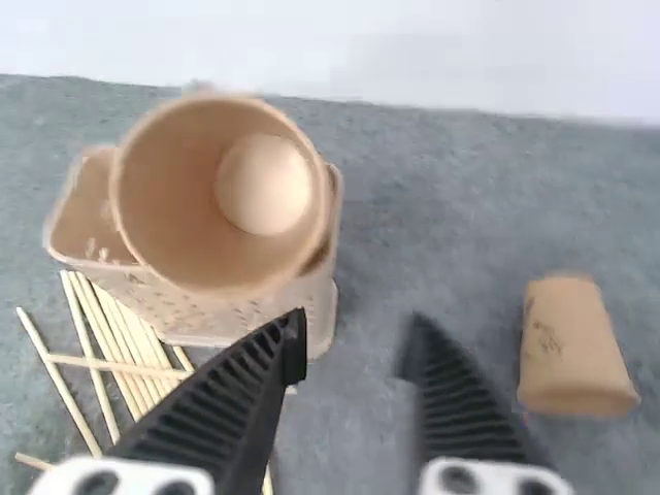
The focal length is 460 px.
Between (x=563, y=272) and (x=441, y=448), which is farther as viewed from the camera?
(x=563, y=272)

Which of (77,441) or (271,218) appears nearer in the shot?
(271,218)

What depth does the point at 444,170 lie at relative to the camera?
44.5 cm

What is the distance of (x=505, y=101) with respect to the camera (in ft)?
1.621

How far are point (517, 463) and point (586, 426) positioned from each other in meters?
0.318

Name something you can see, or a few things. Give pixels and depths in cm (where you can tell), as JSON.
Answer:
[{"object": "stacked cups", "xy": [218, 197], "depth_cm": 25.2}, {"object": "basket", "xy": [197, 299]}]

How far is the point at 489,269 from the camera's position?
39.9 centimetres

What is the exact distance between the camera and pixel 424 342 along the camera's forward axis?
116mm

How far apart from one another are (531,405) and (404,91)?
1.083 ft

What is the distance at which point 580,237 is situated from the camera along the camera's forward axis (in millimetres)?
412

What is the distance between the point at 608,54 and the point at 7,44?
61.4 centimetres

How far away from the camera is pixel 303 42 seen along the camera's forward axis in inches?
18.06

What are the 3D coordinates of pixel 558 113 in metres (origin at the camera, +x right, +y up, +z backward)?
(0.231, 0.142, -0.495)

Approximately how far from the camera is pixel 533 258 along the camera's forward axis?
40.3cm

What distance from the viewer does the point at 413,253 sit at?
406 millimetres

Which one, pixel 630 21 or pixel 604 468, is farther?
pixel 630 21

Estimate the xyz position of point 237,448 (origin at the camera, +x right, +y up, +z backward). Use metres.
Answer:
(-0.018, -0.036, -0.083)

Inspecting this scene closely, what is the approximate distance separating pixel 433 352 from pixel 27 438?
1.189 ft
